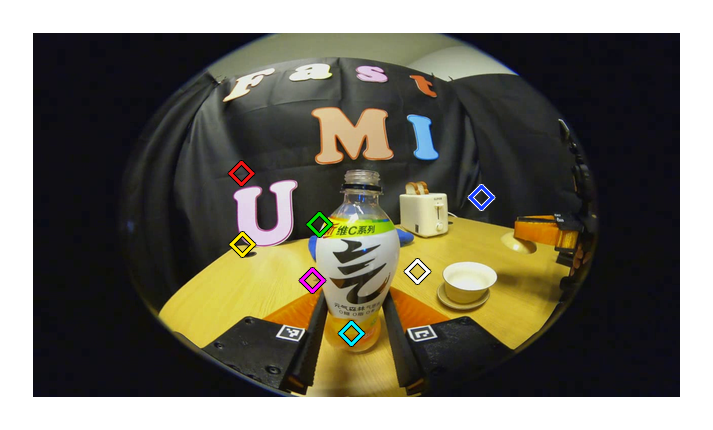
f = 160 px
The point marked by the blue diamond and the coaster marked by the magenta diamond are 42.6 in apart.
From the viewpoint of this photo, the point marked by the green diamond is 26.4 in away.
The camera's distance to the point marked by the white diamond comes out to 12.4 in.
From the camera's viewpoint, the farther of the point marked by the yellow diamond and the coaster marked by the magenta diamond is the point marked by the yellow diamond.
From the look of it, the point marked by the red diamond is 21.1 in from the camera.
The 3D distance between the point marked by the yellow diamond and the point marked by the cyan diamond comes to 28.4 in.
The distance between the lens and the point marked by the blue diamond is 32.0 in.
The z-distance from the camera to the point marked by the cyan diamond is 4.4 in.
